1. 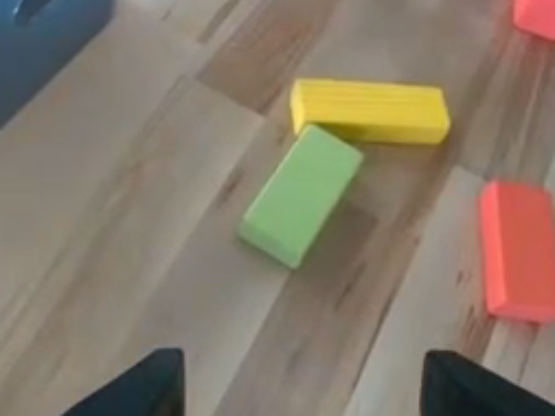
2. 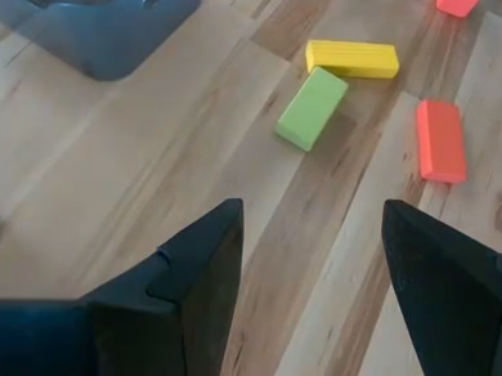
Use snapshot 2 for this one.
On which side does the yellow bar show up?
Right

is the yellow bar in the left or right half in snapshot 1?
Right

